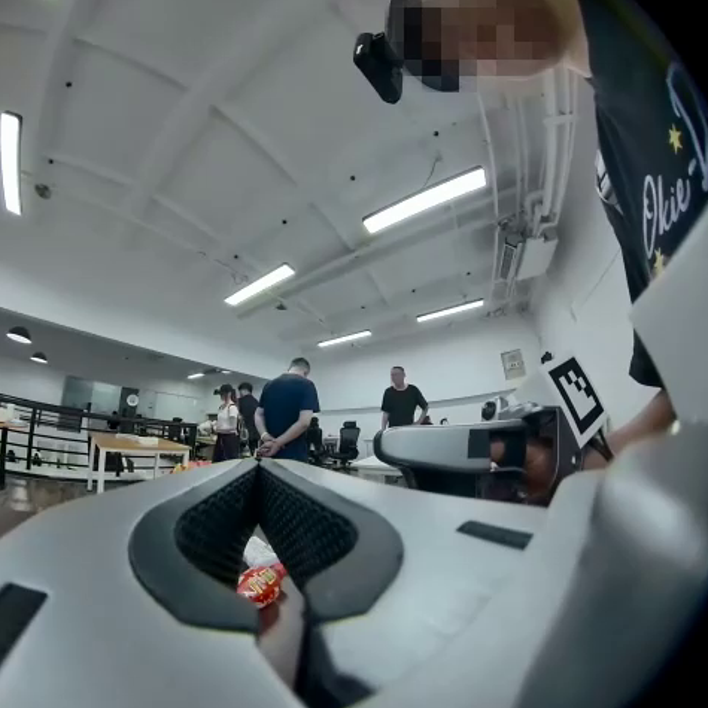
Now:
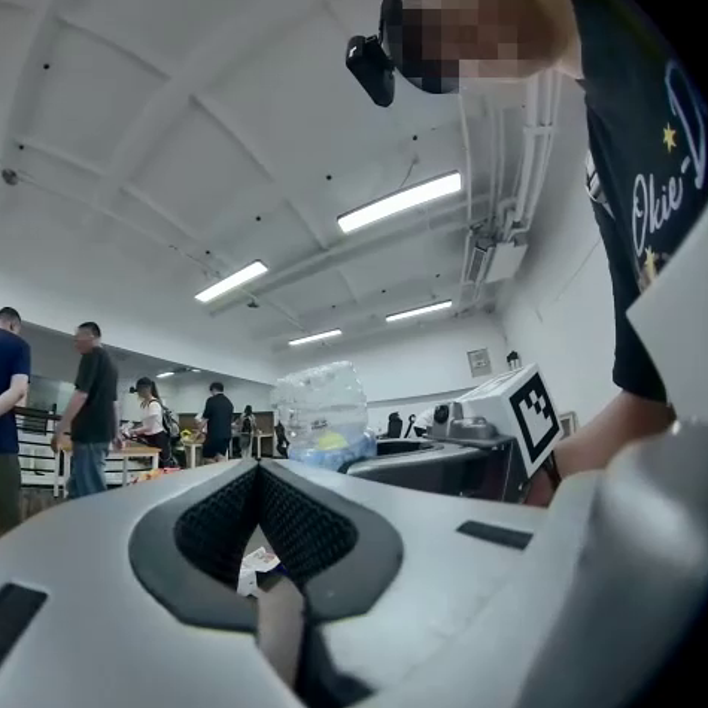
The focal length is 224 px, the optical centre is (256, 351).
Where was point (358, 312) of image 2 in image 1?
[388, 312]
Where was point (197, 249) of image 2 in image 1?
[225, 254]
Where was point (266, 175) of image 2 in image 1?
[289, 179]
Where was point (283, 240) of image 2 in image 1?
[310, 243]
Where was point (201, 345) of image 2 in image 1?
[231, 347]
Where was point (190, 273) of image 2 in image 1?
[219, 278]
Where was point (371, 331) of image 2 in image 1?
[402, 332]
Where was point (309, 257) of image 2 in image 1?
[336, 258]
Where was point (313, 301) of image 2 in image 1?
[342, 303]
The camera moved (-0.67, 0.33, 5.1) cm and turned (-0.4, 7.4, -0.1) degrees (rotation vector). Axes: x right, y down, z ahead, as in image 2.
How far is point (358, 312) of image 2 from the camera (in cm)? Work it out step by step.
Match in image 1: (388, 312)
Lens distortion: too large to triangulate
Depth ~ 429.8 cm
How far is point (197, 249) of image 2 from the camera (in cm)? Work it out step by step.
Match in image 1: (225, 254)
Lens distortion: small
Corrected for the turn = (225, 254) rotated by (0.4, -7.4, 0.1) degrees = (195, 249)
Parallax in x = 195 - 197 = -2 px, too small to triangulate
Depth ~ 326.0 cm
